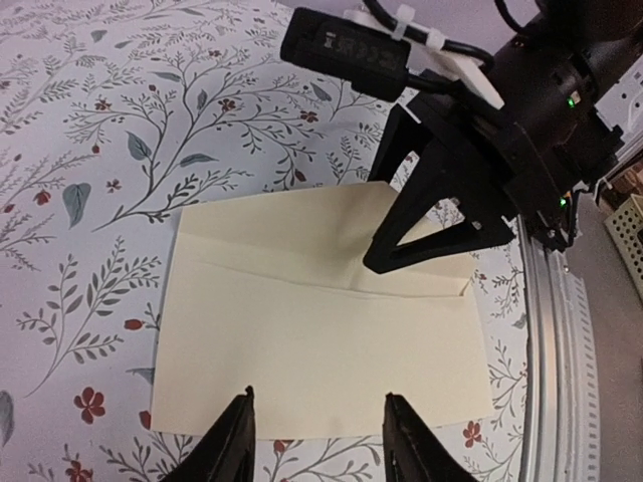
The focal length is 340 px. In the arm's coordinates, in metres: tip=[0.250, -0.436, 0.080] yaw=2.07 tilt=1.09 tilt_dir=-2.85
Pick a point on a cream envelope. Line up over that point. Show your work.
Cream envelope: pixel (275, 308)
Going straight down, the gripper lands at: (262, 422)
Gap right in the picture ≈ 0.003 m
Gap up in the picture ≈ 0.064 m
Picture right, in the arm's axes = (cos(yaw), sin(yaw)) = (cos(2.07), sin(2.07)) = (-0.479, 0.878)
Picture up, in the arm's axes = (-sin(yaw), cos(yaw)) = (-0.878, -0.479)
Move = gap right × picture right + gap up × picture up = 0.003 × (-0.479, 0.878) + 0.064 × (-0.878, -0.479) = (-0.058, -0.028) m
New position = tip + move = (0.250, -0.436) + (-0.058, -0.028) = (0.192, -0.464) m
Distance to move = √((-0.058)² + (-0.028)²) = 0.064 m
Lined up already (within 0.02 m)? 0.064 ≥ 0.02, so no
